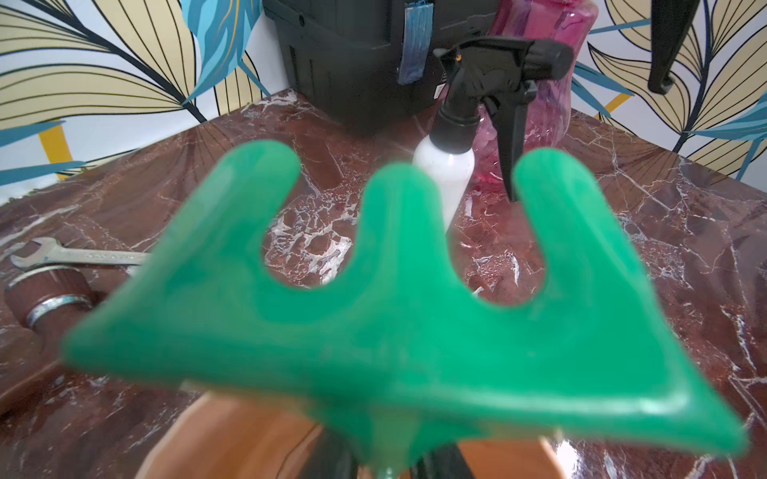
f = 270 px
Q: By how much should the gripper move forward to bring its tips level with the white spray bottle at [446, 170]? Tell me briefly.
A: About 13.3 cm along the axis.
Q: Shift the hand to face the white spray bottle at [446, 170]: how much over and up or down? Tell me briefly.
A: I'd say 4.6 cm right and 4.1 cm up.
